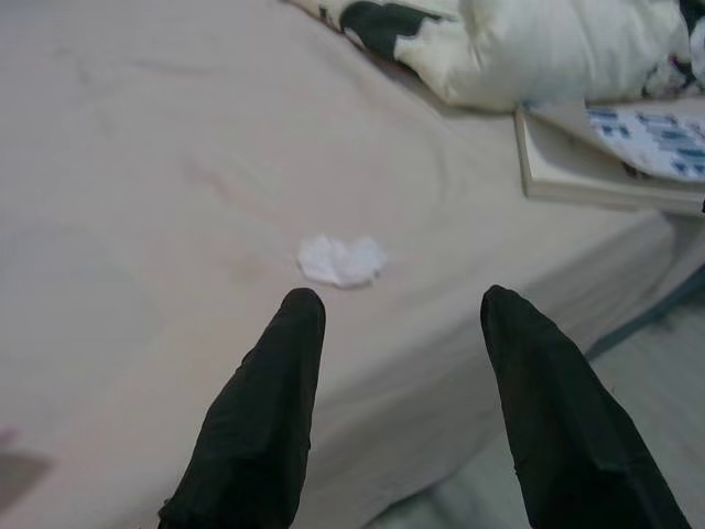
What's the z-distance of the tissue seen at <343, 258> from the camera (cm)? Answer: ~37.1 centimeters
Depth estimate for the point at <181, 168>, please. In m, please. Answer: ~0.449 meters
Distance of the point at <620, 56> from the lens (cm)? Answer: ~48.3 centimeters
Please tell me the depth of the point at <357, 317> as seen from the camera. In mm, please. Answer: ~338 millimeters
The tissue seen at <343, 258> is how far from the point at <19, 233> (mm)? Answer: ~282 millimeters
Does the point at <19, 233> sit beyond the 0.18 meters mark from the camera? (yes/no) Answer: Yes
